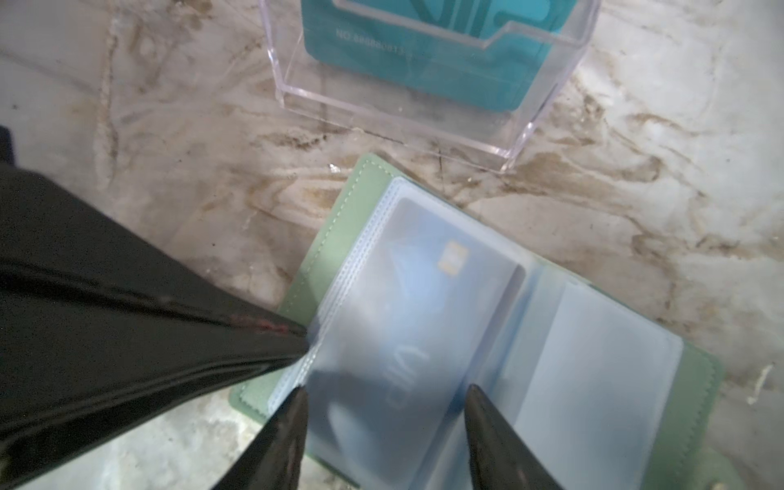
Along the gripper's pointing direction, the card holder seen at (335,221) lies ahead of the fingertips by 0.04 metres.
Going by the hand-eye camera, the hand must shift toward the blue card seen at (423,276) up.
The side offset from the fingertips to the card holder seen at (335,221) works out to 0.02 metres to the left.
To be aimed dead at the card holder seen at (335,221), I should move in my camera view up.
To reach the blue card seen at (423,276), the hand has to go right.
